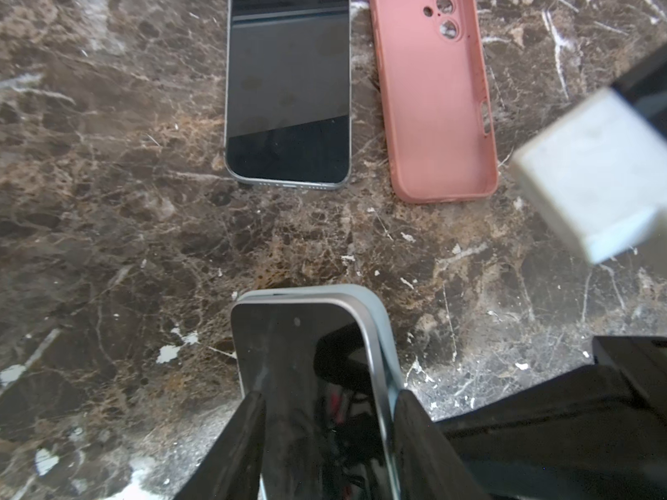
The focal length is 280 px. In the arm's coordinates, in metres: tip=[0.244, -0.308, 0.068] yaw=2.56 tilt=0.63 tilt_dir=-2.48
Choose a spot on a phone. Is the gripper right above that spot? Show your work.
Phone: at (287, 82)
Where the gripper would land: (320, 405)
Gap right in the picture ≈ -0.009 m
Gap up in the picture ≈ 0.150 m
Picture right, in the arm's axes = (cos(yaw), sin(yaw)) = (cos(2.56), sin(2.56)) = (-0.836, 0.549)
Picture up, in the arm's axes = (-sin(yaw), cos(yaw)) = (-0.549, -0.836)
Move = gap right × picture right + gap up × picture up = -0.009 × (-0.836, 0.549) + 0.150 × (-0.549, -0.836) = (-0.075, -0.130) m
New position = tip + move = (0.244, -0.308) + (-0.075, -0.130) = (0.169, -0.438) m
Distance to move = √((-0.075)² + (-0.130)²) = 0.150 m
Lined up (within 0.02 m)? 0.150 ≥ 0.02, so no
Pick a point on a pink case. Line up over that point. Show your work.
Pink case: at (435, 89)
Where the gripper would land: (320, 405)
Gap right in the picture ≈ 0.090 m
Gap up in the picture ≈ 0.165 m
Picture right, in the arm's axes = (cos(yaw), sin(yaw)) = (cos(2.56), sin(2.56)) = (-0.836, 0.549)
Picture up, in the arm's axes = (-sin(yaw), cos(yaw)) = (-0.549, -0.836)
Move = gap right × picture right + gap up × picture up = 0.090 × (-0.836, 0.549) + 0.165 × (-0.549, -0.836) = (-0.166, -0.089) m
New position = tip + move = (0.244, -0.308) + (-0.166, -0.089) = (0.078, -0.397) m
Distance to move = √((-0.166)² + (-0.089)²) = 0.188 m
Lined up before moving (within 0.02 m)? 0.188 ≥ 0.02, so no
